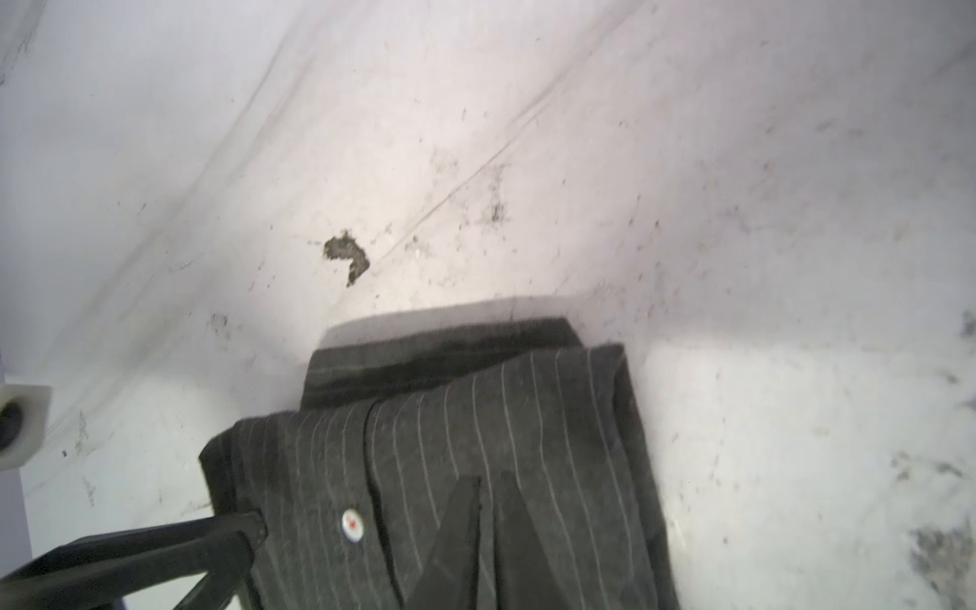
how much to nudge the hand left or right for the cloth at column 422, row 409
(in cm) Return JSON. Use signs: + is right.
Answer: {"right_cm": -2.2}
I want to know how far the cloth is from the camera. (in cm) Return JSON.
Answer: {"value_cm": 13.1}
